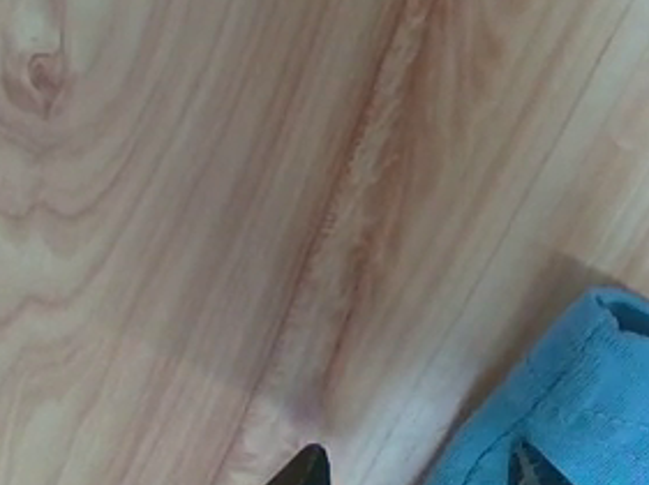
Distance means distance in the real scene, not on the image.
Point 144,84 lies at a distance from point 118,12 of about 1.0 cm.
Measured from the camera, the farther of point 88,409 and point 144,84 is point 88,409.
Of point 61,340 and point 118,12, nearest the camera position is point 118,12.
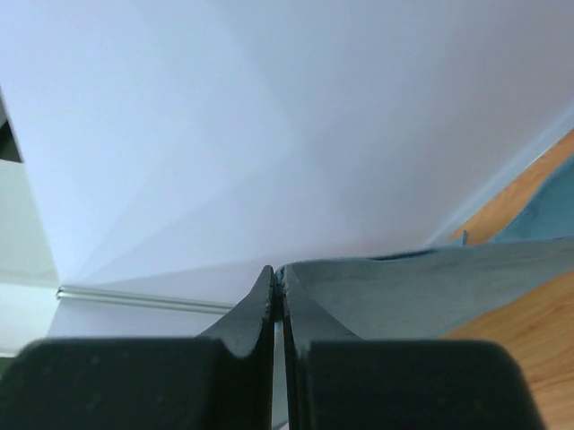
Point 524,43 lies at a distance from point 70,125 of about 74.8 cm.
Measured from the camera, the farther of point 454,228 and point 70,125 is point 454,228.
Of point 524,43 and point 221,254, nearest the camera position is point 524,43.
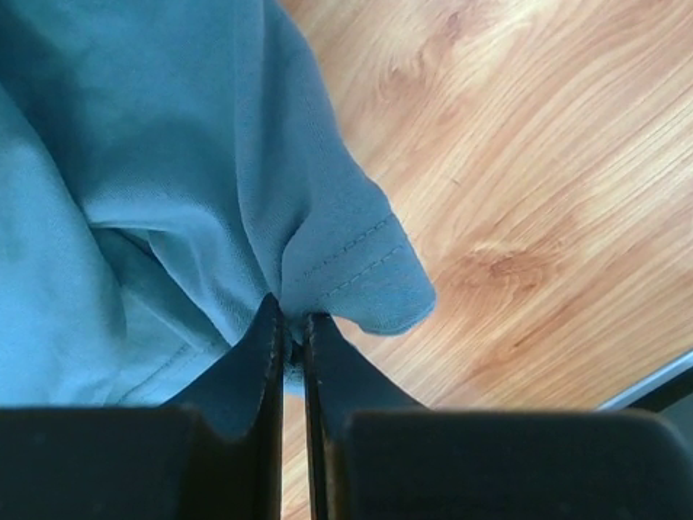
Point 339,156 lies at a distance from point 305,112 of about 1.6 cm.
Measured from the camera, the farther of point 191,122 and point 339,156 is point 191,122.
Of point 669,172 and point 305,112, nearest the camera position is point 305,112.
